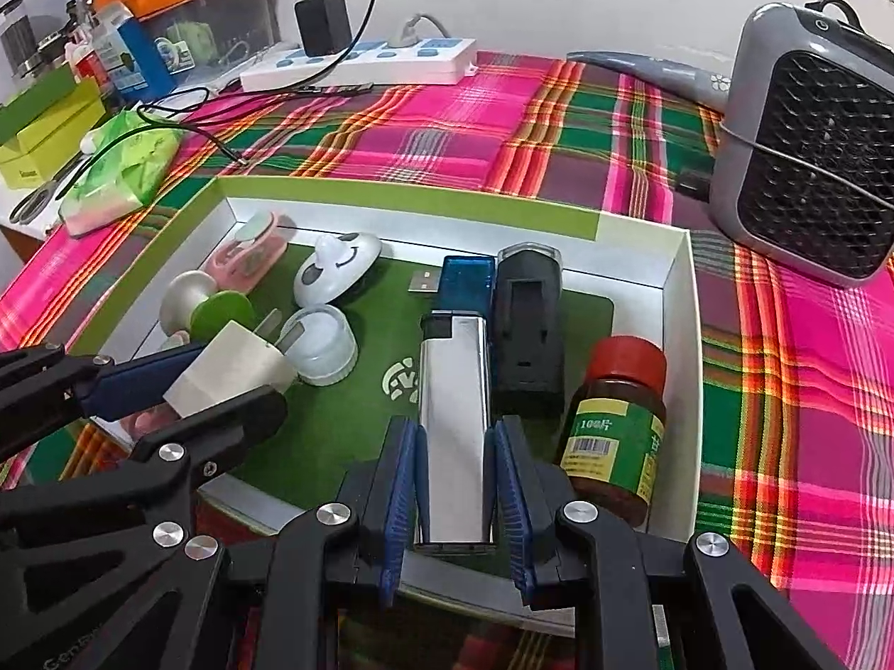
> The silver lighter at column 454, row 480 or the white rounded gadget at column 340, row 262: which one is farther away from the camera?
white rounded gadget
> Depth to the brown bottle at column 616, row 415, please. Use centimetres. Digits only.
11.2
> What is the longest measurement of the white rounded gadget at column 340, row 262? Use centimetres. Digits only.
4.1
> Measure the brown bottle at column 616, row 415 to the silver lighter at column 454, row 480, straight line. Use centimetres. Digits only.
4.8
